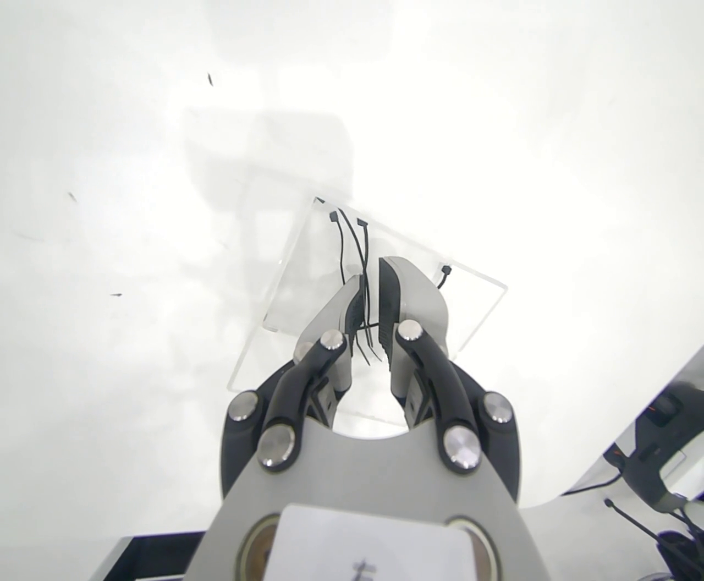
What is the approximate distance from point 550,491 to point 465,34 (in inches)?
17.92

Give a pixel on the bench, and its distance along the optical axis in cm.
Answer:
[109, 165], 10.3 cm

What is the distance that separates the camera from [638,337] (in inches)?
8.14

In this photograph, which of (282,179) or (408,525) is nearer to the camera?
(408,525)

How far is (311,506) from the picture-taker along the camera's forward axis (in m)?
0.049

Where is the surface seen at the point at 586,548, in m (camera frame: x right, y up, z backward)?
(2.009, -2.602, -2.277)

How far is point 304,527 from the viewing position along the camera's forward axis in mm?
45

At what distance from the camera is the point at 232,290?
0.134 meters

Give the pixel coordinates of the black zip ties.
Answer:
(342, 247)

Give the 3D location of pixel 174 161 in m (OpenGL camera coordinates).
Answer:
(-0.086, 0.048, -0.106)

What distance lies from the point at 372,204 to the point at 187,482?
25.5 centimetres

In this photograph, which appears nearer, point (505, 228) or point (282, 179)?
point (282, 179)

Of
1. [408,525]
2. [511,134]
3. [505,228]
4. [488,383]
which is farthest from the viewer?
[488,383]

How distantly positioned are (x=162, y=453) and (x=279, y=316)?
143 millimetres

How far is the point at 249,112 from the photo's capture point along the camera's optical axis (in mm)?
103

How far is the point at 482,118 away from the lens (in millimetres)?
118

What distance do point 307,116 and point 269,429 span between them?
4.58 inches

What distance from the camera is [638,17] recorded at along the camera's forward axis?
0.363 ft

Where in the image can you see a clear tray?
[467, 297]

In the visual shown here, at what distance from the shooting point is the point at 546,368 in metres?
0.204
